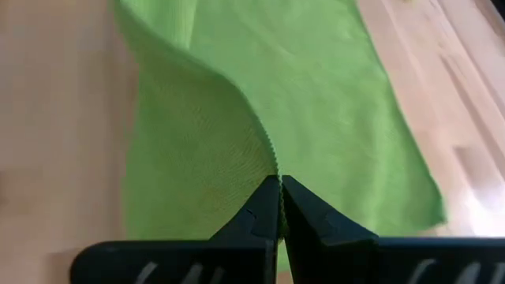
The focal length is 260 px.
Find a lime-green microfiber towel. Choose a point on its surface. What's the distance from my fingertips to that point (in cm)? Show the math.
Where the fingertips would meet: pixel (281, 186), depth ≈ 10.9 cm
Lime-green microfiber towel: pixel (267, 102), depth ≈ 23.6 cm
Forward = object depth − fingertip depth = 23.6 − 10.9 = 12.7 cm
Right of the fingertips ≈ -0.1 cm
Down from the fingertips ≈ -5.6 cm
Straight-line distance = √(forward² + right² + down²) = √(12.7² + (-0.1)² + (-5.6)²) = 13.9 cm
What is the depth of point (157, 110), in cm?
20.6
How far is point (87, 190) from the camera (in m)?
0.185
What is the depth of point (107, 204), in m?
0.184
